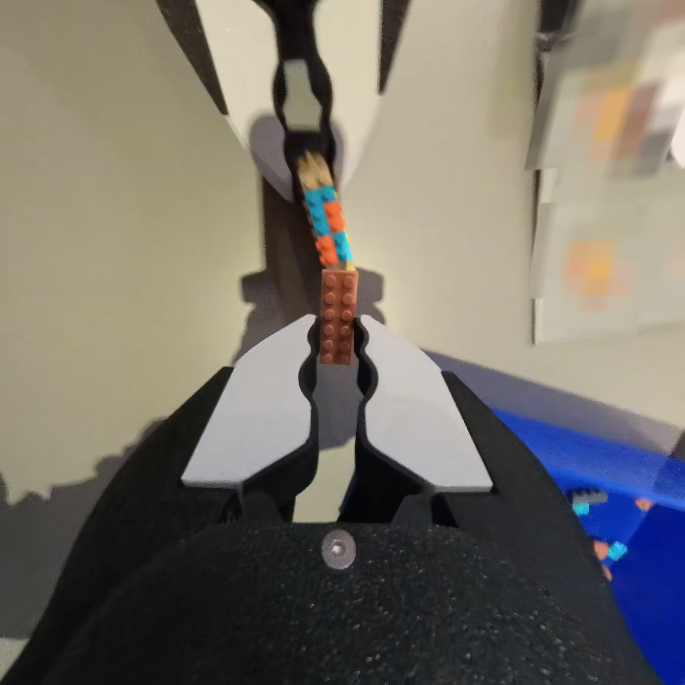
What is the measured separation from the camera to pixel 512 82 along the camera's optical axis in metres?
0.19

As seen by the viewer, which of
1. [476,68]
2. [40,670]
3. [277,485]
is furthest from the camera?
[476,68]

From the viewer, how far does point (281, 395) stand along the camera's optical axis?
8.5 cm

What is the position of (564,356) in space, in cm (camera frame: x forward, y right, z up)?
(24.4, 17.7, -1.0)

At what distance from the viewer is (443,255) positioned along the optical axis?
8.42 inches

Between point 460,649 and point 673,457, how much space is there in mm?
378

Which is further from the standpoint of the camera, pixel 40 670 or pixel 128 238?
pixel 128 238

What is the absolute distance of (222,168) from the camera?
0.19m

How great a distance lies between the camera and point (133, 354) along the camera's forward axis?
214 millimetres

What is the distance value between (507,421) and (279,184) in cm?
22.0

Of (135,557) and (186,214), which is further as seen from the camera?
(186,214)

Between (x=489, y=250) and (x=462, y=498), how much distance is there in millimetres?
198

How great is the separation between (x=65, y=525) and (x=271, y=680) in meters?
0.32

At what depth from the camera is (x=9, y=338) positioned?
204 mm

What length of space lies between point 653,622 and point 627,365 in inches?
9.03

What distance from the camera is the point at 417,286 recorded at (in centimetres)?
21.8

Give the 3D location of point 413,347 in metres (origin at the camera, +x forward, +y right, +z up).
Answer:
(0.107, 0.025, -0.001)

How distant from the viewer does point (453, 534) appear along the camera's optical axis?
0.05m

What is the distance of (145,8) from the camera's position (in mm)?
162

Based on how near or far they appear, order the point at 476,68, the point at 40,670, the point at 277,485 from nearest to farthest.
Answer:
the point at 40,670 < the point at 277,485 < the point at 476,68

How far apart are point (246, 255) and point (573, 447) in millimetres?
252

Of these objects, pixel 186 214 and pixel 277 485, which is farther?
pixel 186 214

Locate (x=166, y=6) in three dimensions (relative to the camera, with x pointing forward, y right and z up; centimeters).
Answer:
(10.5, -6.3, 12.1)
